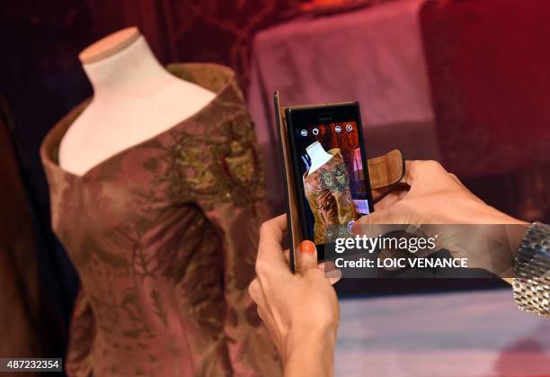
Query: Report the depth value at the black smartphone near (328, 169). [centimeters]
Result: 73.2 centimetres
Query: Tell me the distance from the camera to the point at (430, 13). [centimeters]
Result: 104.8 centimetres
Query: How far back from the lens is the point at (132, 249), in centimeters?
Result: 103.4 centimetres
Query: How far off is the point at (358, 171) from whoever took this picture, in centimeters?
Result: 74.0 centimetres
